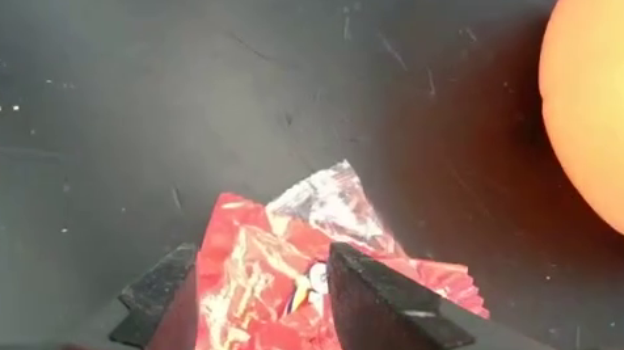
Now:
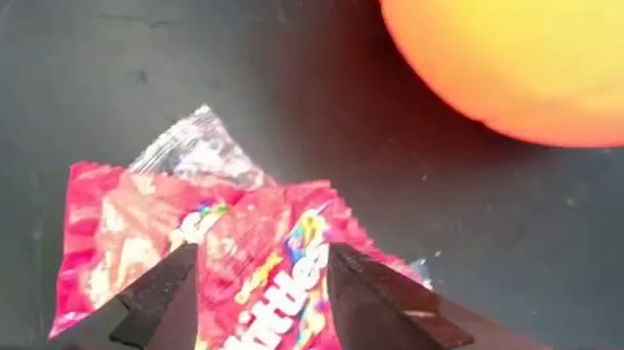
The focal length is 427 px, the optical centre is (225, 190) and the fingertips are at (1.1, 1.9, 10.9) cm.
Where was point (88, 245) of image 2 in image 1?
[216, 271]
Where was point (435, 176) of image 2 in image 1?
[562, 279]
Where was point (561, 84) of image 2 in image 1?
out of view
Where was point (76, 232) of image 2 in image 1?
[208, 256]
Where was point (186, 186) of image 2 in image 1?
[318, 236]
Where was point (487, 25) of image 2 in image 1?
out of view
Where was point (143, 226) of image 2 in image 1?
[272, 265]
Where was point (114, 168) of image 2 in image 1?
[255, 204]
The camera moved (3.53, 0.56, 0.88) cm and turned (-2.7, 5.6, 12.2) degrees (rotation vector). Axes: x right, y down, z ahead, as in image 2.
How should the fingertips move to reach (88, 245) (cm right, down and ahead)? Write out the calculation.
Match in image 1: (216, 271)
Lens distortion: small
Corrected for the turn = (216, 271) rotated by (2.7, -5.6, -12.2) degrees = (190, 255)
Parallax in x = 190 − 88 = 102 px
Pixels from centre = 190 − 225 = -35 px
Depth = (focal length × move right − pixels from centre × move ahead) / parallax = (427 × 3.53 − (-35) × 0.88) / 102 = (1507.31 − (-30.8)) / 102 = 1538.11 / 102 = 15.1 cm
Right of the camera = (x − centre x) × depth / focal length = (88 − 225) × 15.1 / 427 = -4.8 cm
Down from the camera = (y − centre y) × depth / focal length = (245 − 190) × 15.1 / 427 = 1.9 cm
From the fingertips = (right, down, depth) − fingertips = (-4.8, 1.9, 15.1) − (1.1, 1.9, 10.9) = (-5.9, 0.0, 4.2) cm
Would the fingertips close on that exact spot? no
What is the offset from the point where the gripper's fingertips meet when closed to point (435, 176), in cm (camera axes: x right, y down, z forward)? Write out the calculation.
Match in image 1: (562, 279)
Lens distortion: small
Corrected for the turn = (562, 279) rotated by (2.7, -5.6, -12.2) degrees = (506, 190)
Parallax in x = 506 − 435 = 71 px
Pixels from centre = 506 − 225 = 281 px
Depth = (focal length × move right − pixels from centre × move ahead) / parallax = (427 × 3.53 − 281 × 0.88) / 71 = (1507.31 − 247.28) / 71 = 1260.03 / 71 = 17.7 cm
Right of the camera = (x − centre x) × depth / focal length = (435 − 225) × 17.7 / 427 = 8.7 cm
Down from the camera = (y − centre y) × depth / focal length = (176 − 190) × 17.7 / 427 = -0.6 cm
From the fingertips = (right, down, depth) − fingertips = (8.7, -0.6, 17.7) − (1.1, 1.9, 10.9) = (7.6, -2.5, 6.8) cm
Would the fingertips close on that exact spot? no
